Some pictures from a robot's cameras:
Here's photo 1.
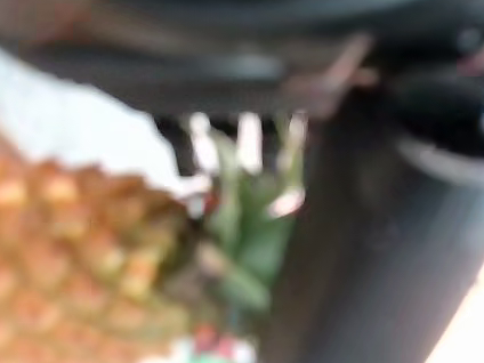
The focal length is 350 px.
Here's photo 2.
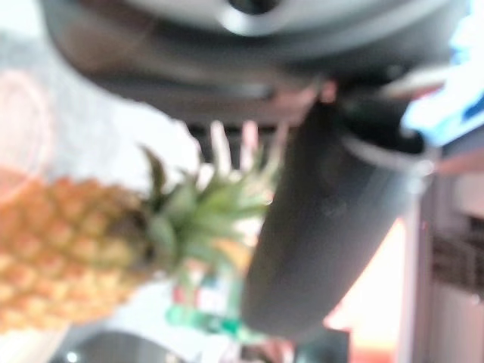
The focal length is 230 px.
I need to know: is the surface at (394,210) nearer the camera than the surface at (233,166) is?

yes

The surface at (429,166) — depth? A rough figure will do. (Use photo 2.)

about 0.07 m

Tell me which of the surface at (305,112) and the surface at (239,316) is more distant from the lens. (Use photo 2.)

the surface at (239,316)

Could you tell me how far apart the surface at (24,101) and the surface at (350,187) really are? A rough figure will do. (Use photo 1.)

about 0.23 m

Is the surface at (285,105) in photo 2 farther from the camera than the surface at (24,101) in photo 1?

no

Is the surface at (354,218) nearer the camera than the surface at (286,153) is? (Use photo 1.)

yes

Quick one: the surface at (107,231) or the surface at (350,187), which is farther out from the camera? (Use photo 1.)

the surface at (107,231)

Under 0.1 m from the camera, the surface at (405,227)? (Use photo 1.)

yes

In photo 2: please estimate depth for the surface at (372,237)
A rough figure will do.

about 0.07 m

